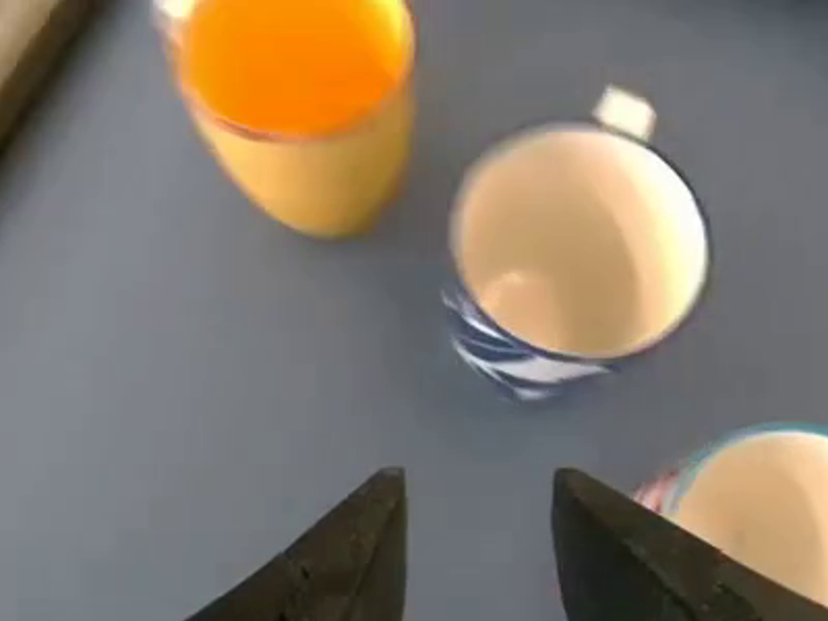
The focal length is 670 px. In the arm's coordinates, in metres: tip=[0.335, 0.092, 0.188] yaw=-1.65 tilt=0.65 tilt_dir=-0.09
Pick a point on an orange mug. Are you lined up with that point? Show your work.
Orange mug: pixel (292, 69)
Where the gripper would land if it went straight down: (443, 554)
Offset right in the picture ≈ -0.062 m
Offset up in the picture ≈ 0.185 m
Picture right, in the arm's axes = (cos(yaw), sin(yaw)) = (cos(-1.65), sin(-1.65)) = (-0.079, -0.997)
Picture up, in the arm's axes = (-sin(yaw), cos(yaw)) = (0.997, -0.079)
Move = offset right * picture right + offset up * picture up = -0.062 * (-0.079, -0.997) + 0.185 * (0.997, -0.079) = (0.189, 0.047) m
New position = tip + move = (0.335, 0.092) + (0.189, 0.047) = (0.524, 0.139) m
Distance to move = sqrt(0.189^2 + 0.047^2) = 0.195 m
Lined up (within 0.02 m)? 0.195 >= 0.02, so no
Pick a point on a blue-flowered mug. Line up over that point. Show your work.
Blue-flowered mug: pixel (783, 493)
Where the gripper would land if it went straight down: (443, 554)
Offset right in the picture ≈ 0.117 m
Offset up in the picture ≈ 0.016 m
Picture right, in the arm's axes = (cos(yaw), sin(yaw)) = (cos(-1.65), sin(-1.65)) = (-0.079, -0.997)
Picture up, in the arm's axes = (-sin(yaw), cos(yaw)) = (0.997, -0.079)
Move = offset right * picture right + offset up * picture up = 0.117 * (-0.079, -0.997) + 0.016 * (0.997, -0.079) = (0.007, -0.118) m
New position = tip + move = (0.335, 0.092) + (0.007, -0.118) = (0.342, -0.026) m
Distance to move = sqrt(0.007^2 + (-0.118)^2) = 0.118 m
Lined up already (within 0.02 m)? 0.118 >= 0.02, so no
